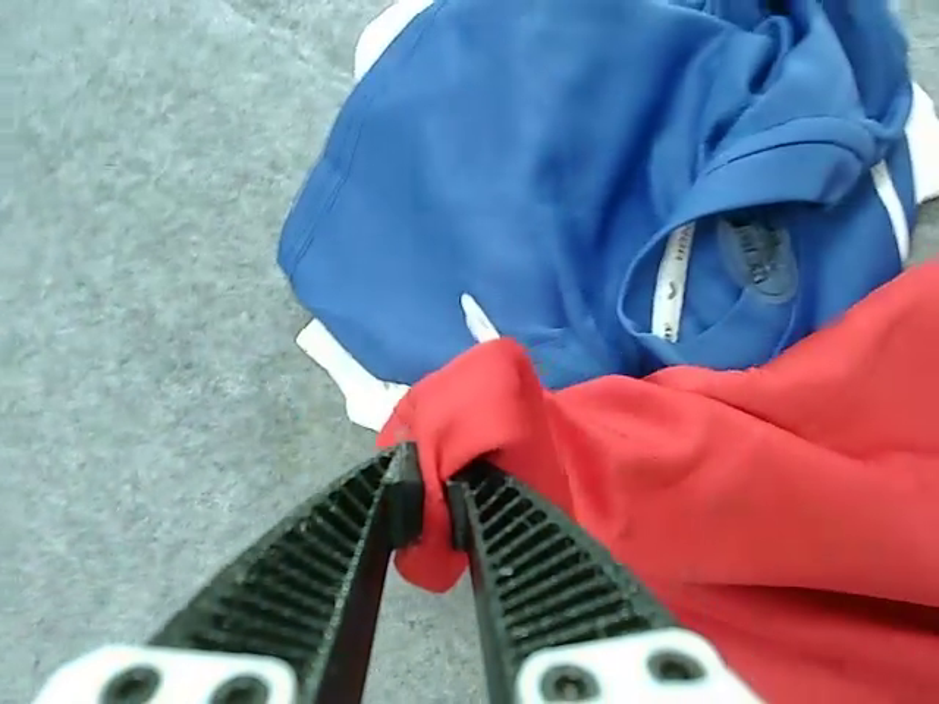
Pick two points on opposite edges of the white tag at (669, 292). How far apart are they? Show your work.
Actual size ~ 3.5 cm
Edges: (662, 338), (679, 228)
Size in the image = sqrt((679 - 662)**2 + (338 - 228)**2) = 111 px
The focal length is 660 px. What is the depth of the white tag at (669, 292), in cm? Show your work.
Depth = focal length * actual size / size in the image = 660 * 3.5 / 111 = 20.8 cm
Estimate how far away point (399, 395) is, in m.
0.22
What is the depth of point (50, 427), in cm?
25.9
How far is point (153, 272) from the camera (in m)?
0.27
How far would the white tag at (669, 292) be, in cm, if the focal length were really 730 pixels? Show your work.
Depth = focal length * actual size / size in the image = 730 * 3.5 / 111 = 23.0 cm
